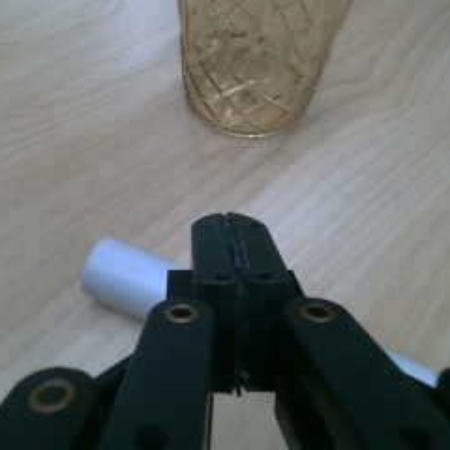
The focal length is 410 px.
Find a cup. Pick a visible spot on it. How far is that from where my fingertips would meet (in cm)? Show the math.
Where the fingertips would meet: pixel (216, 252), depth ≈ 11.4 cm
Cup: pixel (255, 42), depth ≈ 17.1 cm
Forward = object depth − fingertip depth = 17.1 − 11.4 = 5.7 cm
Right of the fingertips ≈ 2.1 cm
Down from the fingertips ≈ -8.4 cm
Distance = √(forward² + right² + down²) = √(5.7² + 2.1² + (-8.4)²) = 10.4 cm
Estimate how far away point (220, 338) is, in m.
0.078
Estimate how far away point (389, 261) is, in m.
0.181
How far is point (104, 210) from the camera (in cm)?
19.5
